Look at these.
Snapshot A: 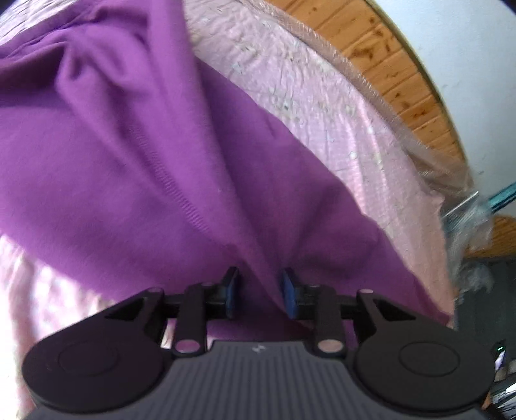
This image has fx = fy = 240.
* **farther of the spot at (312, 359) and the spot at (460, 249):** the spot at (460, 249)
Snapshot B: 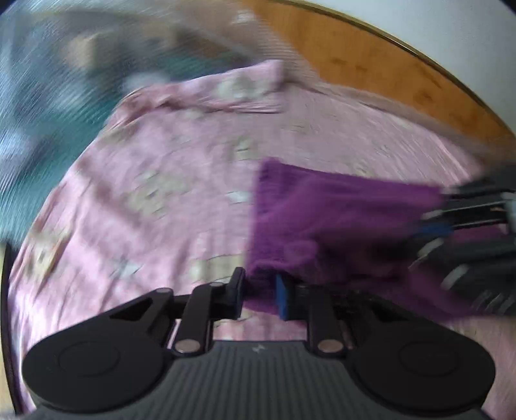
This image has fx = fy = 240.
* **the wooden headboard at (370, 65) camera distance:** 48.7 cm
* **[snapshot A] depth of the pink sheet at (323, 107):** 43.7 cm
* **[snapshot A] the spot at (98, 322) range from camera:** 6.0 cm
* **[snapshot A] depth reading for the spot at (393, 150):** 63.9 cm
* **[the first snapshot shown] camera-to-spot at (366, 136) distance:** 54.4 cm
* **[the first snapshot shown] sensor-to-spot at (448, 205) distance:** 82.3 cm
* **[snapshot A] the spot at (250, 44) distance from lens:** 35.5 cm
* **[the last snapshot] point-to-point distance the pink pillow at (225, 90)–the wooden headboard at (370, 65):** 40.1 cm
